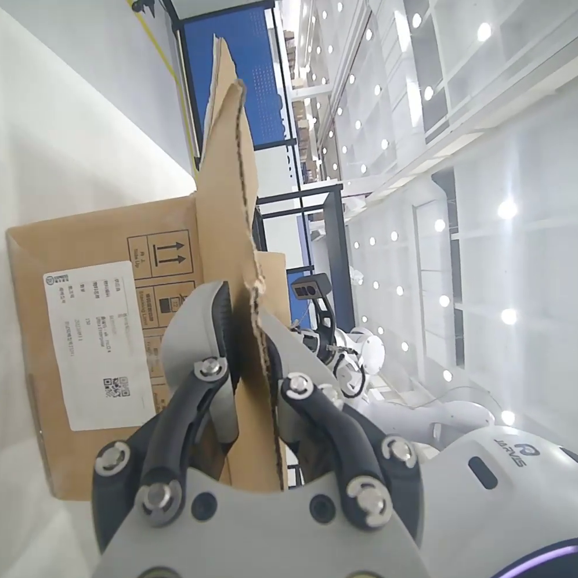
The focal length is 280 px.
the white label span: 5.0 inches
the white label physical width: 2.8 inches
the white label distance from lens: 8.3 inches
